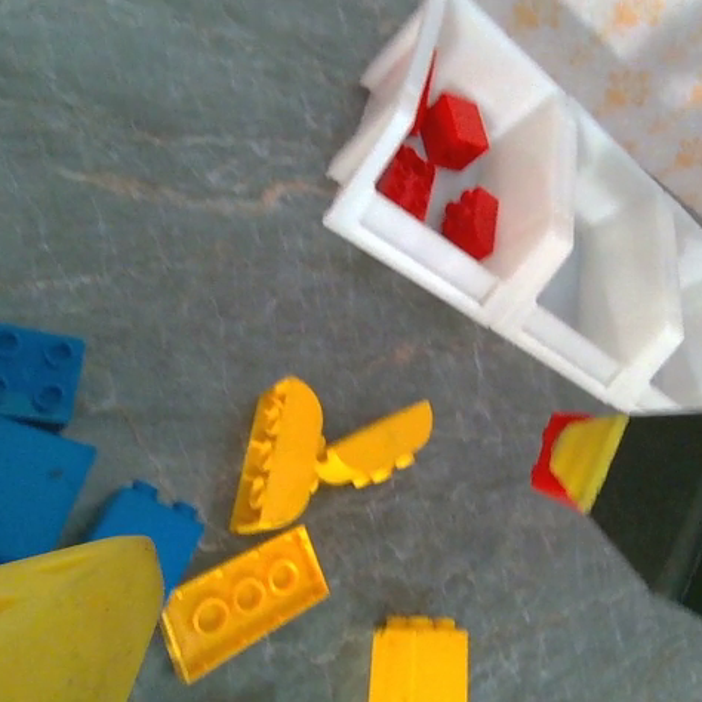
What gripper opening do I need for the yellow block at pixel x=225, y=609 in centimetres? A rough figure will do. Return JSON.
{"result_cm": 3}
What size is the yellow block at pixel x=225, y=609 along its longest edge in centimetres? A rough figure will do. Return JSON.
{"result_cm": 6}
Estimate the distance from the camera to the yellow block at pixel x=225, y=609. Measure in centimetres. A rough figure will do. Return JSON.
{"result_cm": 22}
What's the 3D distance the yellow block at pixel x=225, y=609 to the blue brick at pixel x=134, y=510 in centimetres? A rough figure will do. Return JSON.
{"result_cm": 6}
